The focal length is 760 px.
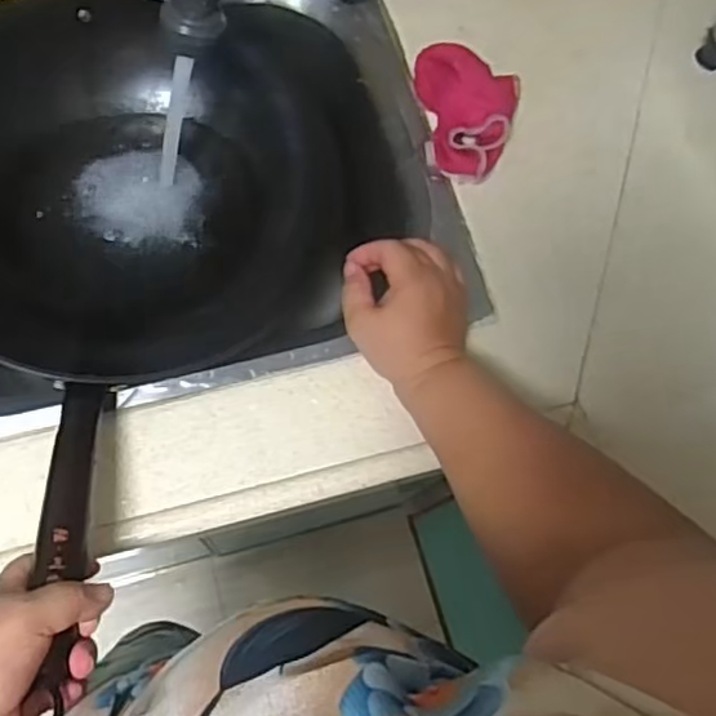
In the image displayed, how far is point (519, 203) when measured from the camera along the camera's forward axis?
63.3 cm

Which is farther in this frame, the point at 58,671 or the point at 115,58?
the point at 115,58

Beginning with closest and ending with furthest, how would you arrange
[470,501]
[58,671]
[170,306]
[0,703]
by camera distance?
[0,703] → [58,671] → [470,501] → [170,306]

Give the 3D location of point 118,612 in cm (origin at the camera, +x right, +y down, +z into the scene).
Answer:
(-38.7, 40.3, 121.7)

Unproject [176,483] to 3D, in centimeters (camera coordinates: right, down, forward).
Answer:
(-13.0, 8.7, 53.4)

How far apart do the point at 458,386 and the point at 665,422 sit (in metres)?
0.21

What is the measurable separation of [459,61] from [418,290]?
234 mm

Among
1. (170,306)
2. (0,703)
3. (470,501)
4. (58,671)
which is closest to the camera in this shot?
(0,703)

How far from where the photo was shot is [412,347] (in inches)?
20.57

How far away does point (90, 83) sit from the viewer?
66.8 cm

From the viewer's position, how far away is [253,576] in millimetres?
1330

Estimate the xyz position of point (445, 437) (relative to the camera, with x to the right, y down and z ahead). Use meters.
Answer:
(0.052, 0.048, 0.489)

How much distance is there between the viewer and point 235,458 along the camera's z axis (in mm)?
545

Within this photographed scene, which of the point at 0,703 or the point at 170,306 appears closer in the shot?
the point at 0,703

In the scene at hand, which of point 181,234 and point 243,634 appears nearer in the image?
point 243,634

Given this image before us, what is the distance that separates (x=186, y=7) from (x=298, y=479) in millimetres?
344

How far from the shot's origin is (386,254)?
0.54 m

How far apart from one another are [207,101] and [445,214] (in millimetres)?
258

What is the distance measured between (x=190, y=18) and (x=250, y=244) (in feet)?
0.68

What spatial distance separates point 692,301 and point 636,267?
47 millimetres

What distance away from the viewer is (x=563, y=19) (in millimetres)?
689

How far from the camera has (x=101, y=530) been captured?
51.9 cm

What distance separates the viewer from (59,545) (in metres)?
0.44
